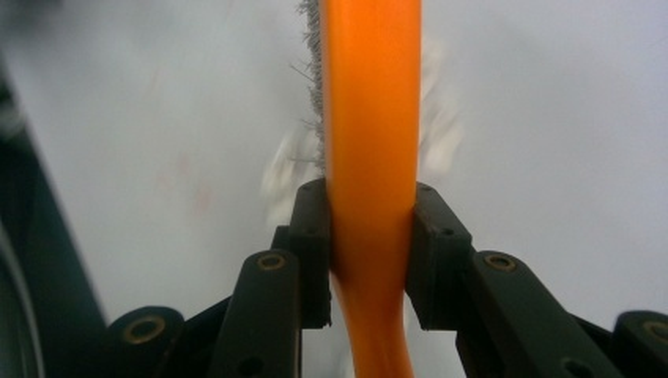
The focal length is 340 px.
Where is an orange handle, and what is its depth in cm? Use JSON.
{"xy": [369, 27], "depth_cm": 7.5}
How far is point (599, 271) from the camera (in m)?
0.186
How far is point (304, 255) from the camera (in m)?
0.076
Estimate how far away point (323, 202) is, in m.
0.093
